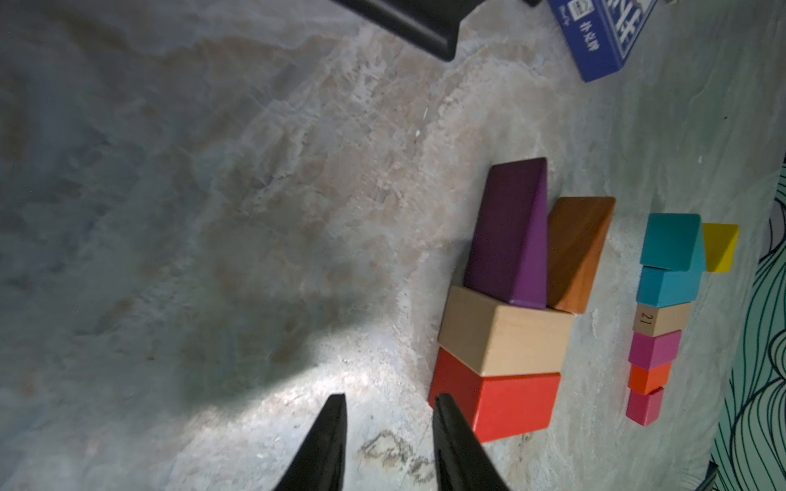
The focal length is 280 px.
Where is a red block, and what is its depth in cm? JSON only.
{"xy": [507, 399], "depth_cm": 12.3}
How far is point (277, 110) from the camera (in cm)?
9.0
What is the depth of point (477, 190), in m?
0.14
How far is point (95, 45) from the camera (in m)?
0.07
